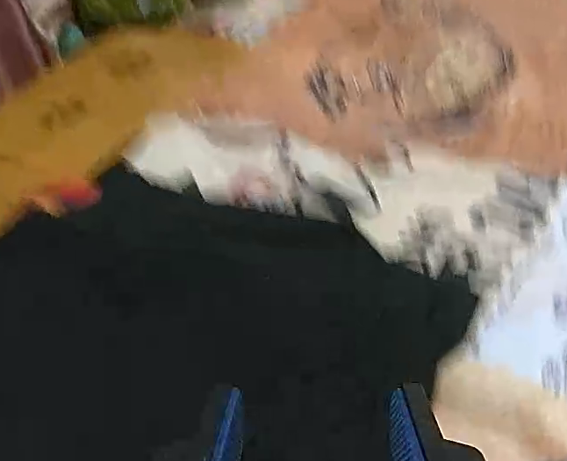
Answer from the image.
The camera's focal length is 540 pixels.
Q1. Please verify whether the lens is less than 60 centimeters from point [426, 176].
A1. yes

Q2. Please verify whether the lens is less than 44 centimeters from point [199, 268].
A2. yes

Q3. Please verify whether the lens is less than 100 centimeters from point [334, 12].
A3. yes

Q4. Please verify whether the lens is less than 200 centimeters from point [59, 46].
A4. yes

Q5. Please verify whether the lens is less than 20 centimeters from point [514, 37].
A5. no

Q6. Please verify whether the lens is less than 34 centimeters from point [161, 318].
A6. yes

